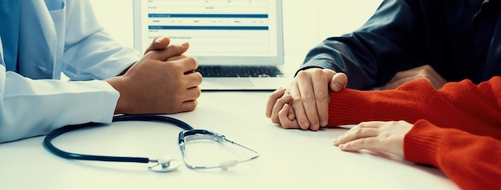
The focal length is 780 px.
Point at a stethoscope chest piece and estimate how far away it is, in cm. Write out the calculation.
Location: (164, 164)
Endpoints: (148, 166), (180, 163)
Apparent size = √((180 − 148)² + (166 − 163)²) = 32 px
Physical size ≈ 4.4 cm
Depth = focal length × physical size ÷ apparent size = 780 × 4.4 ÷ 32 = 107.3 cm
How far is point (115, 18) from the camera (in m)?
2.406
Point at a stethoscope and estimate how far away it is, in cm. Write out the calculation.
Location: (157, 161)
Endpoints: (43, 140), (258, 153)
Apparent size = √((258 − 43)² + (153 − 140)²) = 215 px
Physical size ≈ 32.3 cm
Depth = focal length × physical size ÷ apparent size = 780 × 32.3 ÷ 215 = 117.2 cm
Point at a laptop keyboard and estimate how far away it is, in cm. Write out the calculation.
Location: (239, 71)
Endpoints: (196, 70), (282, 74)
Apparent size = √((282 − 196)² + (74 − 70)²) = 86 px
Physical size ≈ 22.0 cm
Depth = focal length × physical size ÷ apparent size = 780 × 22.0 ÷ 86 = 199.5 cm
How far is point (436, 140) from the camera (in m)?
1.075
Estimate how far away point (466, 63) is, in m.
1.691
